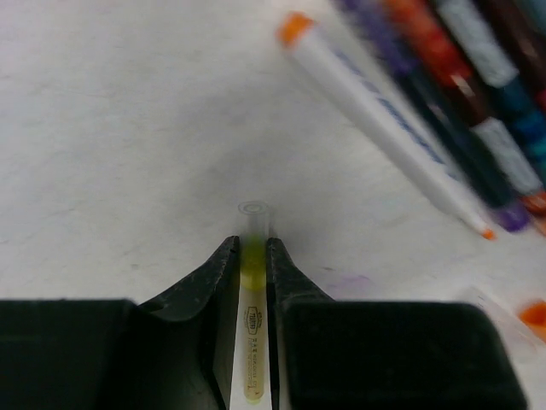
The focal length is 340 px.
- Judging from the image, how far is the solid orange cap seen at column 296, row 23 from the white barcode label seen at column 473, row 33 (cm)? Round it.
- 5 cm
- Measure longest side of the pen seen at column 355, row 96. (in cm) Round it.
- 11 cm
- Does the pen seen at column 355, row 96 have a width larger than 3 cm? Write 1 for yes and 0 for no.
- 0
